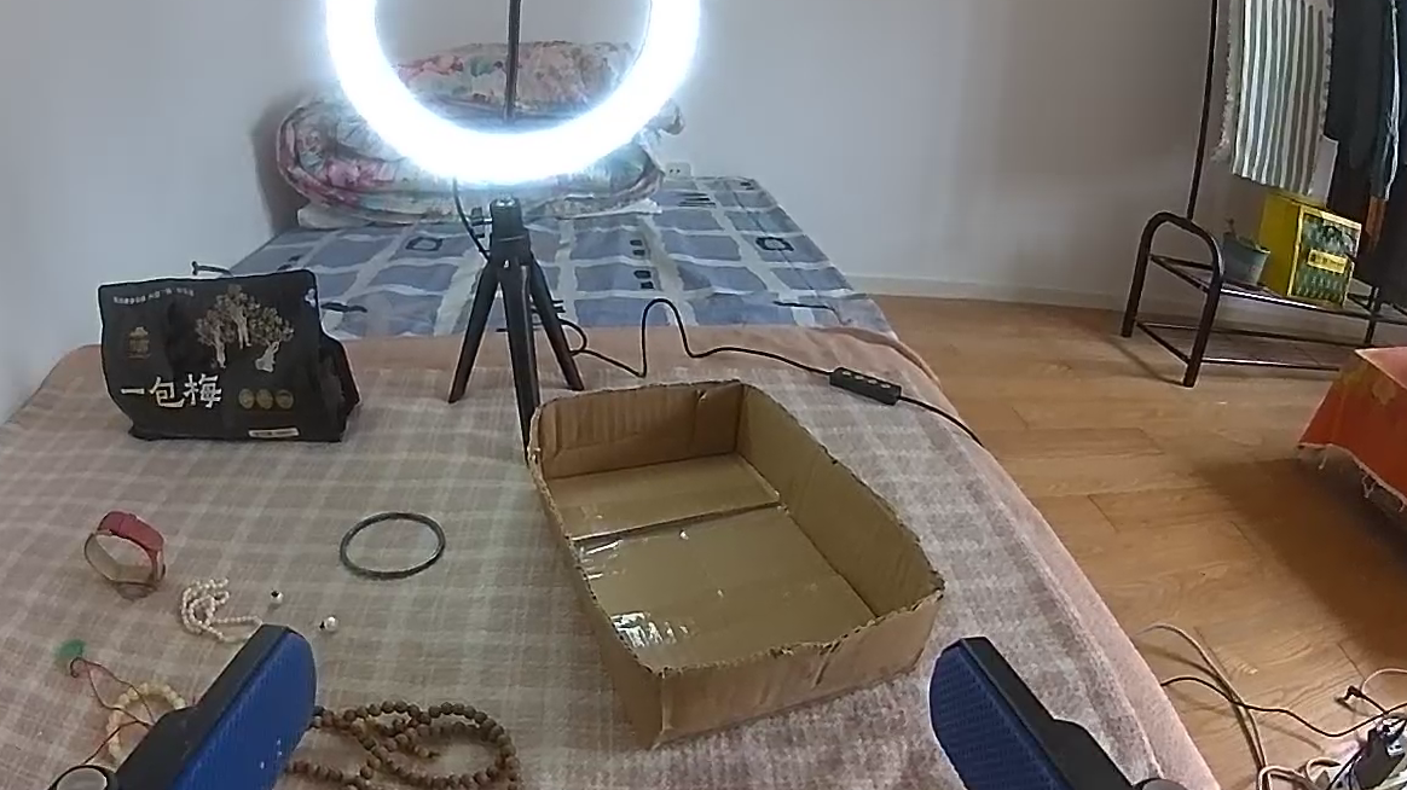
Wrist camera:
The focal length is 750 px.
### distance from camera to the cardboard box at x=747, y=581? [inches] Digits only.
17.3

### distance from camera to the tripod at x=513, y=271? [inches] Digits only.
22.4

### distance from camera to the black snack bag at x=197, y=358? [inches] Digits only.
22.4

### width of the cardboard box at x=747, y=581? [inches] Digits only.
7.1

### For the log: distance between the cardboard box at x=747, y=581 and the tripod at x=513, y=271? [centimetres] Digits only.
29.6

